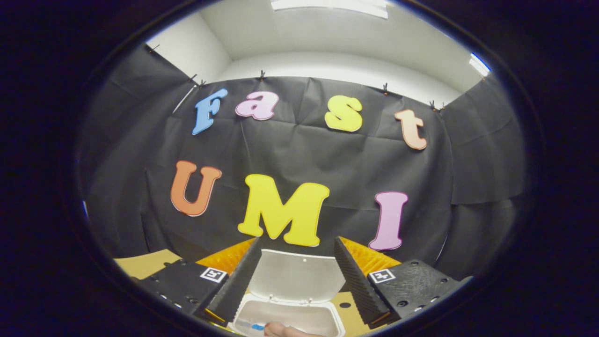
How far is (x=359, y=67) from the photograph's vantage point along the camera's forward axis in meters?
0.840

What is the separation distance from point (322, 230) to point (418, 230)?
0.466 meters

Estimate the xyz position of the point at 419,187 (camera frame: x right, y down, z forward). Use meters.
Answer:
(0.527, 0.071, 0.518)

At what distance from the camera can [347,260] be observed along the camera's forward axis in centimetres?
10.1

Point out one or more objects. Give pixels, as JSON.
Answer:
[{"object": "lid", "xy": [299, 281]}]

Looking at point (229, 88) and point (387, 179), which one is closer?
point (387, 179)

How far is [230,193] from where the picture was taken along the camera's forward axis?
0.585 metres

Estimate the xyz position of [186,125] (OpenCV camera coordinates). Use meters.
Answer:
(-0.716, -0.340, 0.672)

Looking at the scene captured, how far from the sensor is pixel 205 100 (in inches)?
28.14

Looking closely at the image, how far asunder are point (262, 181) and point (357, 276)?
55.3cm

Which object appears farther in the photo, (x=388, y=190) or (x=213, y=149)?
(x=213, y=149)

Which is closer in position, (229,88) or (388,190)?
(388,190)

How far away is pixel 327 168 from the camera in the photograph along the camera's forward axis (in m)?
0.598

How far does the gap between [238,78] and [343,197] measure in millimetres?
1184

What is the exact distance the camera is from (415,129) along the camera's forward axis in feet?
1.911

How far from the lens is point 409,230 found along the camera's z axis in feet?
1.601

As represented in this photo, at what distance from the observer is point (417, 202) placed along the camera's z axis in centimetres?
50.7

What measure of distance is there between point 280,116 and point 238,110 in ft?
0.795
